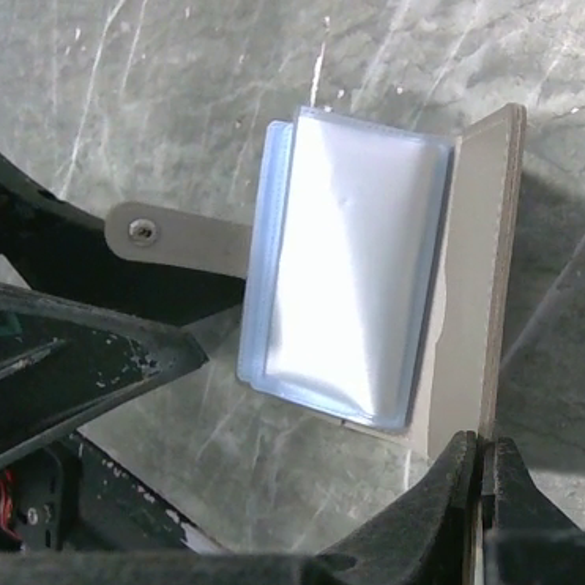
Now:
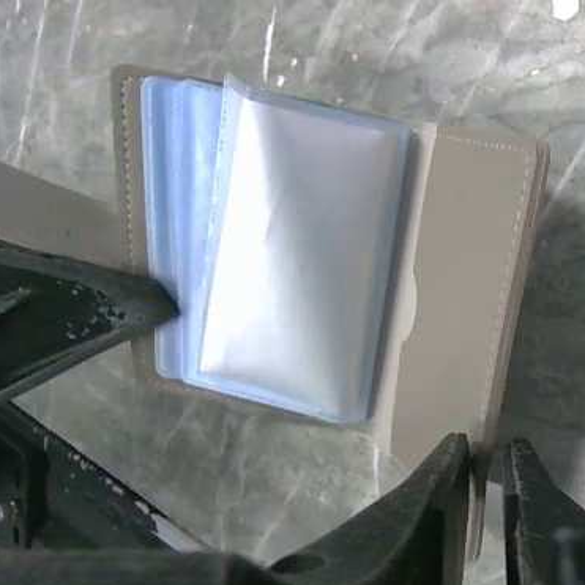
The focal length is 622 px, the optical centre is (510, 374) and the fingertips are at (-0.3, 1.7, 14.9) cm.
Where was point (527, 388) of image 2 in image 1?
[557, 412]
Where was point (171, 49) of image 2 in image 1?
[222, 78]
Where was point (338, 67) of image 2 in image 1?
[383, 99]
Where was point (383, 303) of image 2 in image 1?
[423, 309]
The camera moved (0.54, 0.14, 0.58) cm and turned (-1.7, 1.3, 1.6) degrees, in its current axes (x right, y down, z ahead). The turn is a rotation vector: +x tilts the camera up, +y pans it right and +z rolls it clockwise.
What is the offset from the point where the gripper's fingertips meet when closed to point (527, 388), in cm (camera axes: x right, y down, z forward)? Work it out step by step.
Same point in image 1: (557, 412)
Lens distortion: small
With the camera's turn undone = (557, 412) rotated by (1.7, -1.3, -1.6) degrees = (544, 392)
Disparity in x = 544 − 527 = 17 px
Pixels from centre = 544 − 510 = 34 px
Depth = (focal length × move right − pixels from centre × move ahead) ÷ disparity = (622 × 0.54 − 34 × 0.58) ÷ 17 = (335.88 − 19.72) ÷ 17 = 316.16 ÷ 17 = 18.6 cm
Right of the camera = (x − centre x) × depth ÷ focal length = (527 − 510) × 18.6 ÷ 622 = 0.5 cm
Down from the camera = (y − centre y) × depth ÷ focal length = (388 − 374) × 18.6 ÷ 622 = 0.4 cm
From the fingertips = (right, down, depth) − fingertips = (0.5, 0.4, 18.6) − (-0.3, 1.7, 14.9) = (0.8, -1.3, 3.7) cm
Would the fingertips close on that exact spot? no
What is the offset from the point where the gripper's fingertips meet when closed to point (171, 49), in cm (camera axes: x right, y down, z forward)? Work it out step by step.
Same point in image 1: (222, 78)
Lens distortion: small
With the camera's turn undone = (222, 78) rotated by (1.7, -1.3, -1.6) degrees = (192, 60)
Disparity in x = 192 − 171 = 21 px
Pixels from centre = 192 − 510 = -318 px
Depth = (focal length × move right − pixels from centre × move ahead) ÷ disparity = (622 × 0.54 − (-318) × 0.58) ÷ 21 = (335.88 − (-184.44)) ÷ 21 = 520.32 ÷ 21 = 24.8 cm
Right of the camera ≈ -13.7 cm
Down from the camera ≈ -13.1 cm
From the fingertips = (right, down, depth) − fingertips = (-13.7, -13.1, 24.8) − (-0.3, 1.7, 14.9) = (-13.4, -14.8, 9.9) cm
Would the fingertips close on that exact spot? no
